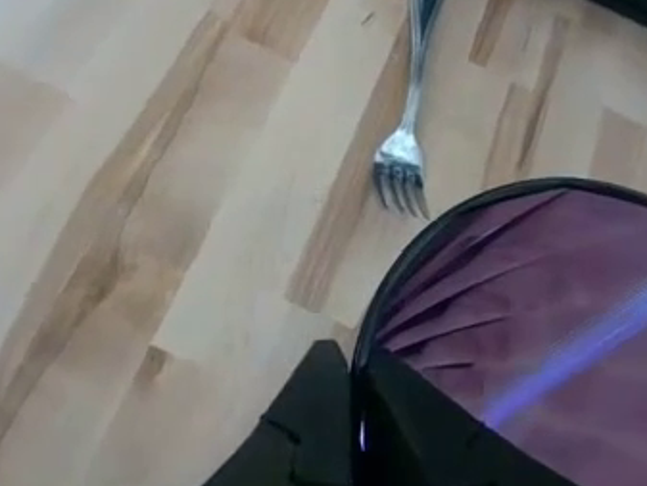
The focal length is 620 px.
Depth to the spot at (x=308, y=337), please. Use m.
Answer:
I'd say 0.28 meters.
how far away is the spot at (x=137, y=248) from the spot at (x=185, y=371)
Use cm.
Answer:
6 centimeters
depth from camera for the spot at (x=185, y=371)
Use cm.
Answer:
The spot at (x=185, y=371) sits about 26 centimeters away.
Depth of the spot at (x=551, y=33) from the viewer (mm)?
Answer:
The camera is 395 millimeters from the spot at (x=551, y=33).
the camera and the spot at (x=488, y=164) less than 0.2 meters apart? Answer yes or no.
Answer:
no
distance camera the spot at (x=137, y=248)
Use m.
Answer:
0.28 meters or so.
